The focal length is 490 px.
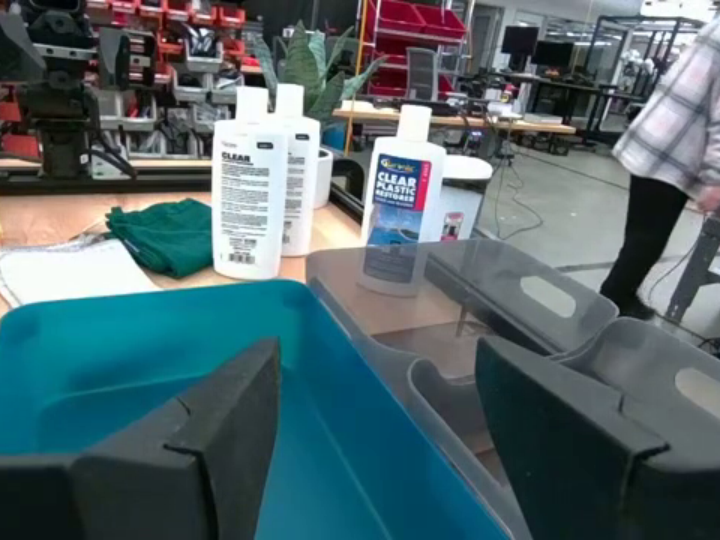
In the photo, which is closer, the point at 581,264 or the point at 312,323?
the point at 312,323

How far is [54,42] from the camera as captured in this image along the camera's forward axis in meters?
0.448

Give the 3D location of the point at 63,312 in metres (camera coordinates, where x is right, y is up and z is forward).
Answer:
(-0.177, -0.025, 0.278)

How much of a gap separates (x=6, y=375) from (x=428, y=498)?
0.217 m

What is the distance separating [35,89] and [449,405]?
0.601 m

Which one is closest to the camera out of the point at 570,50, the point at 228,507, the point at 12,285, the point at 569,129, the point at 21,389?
the point at 228,507

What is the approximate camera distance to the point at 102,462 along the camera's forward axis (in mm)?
36

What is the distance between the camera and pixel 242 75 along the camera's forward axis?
225.7 cm

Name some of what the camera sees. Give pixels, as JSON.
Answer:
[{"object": "person", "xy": [684, 137]}]

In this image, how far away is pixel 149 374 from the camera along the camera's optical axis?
1.046 ft

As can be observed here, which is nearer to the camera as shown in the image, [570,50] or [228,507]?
[228,507]

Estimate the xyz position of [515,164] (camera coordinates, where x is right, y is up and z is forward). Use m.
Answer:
(1.684, 1.154, 5.393)

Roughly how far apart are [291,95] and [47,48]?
23.7 centimetres

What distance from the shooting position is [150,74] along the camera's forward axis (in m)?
0.523

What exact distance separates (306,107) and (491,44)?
5.499m

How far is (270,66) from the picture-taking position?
665mm

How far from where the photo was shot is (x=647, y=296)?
2732 millimetres

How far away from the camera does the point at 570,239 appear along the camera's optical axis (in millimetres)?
3485
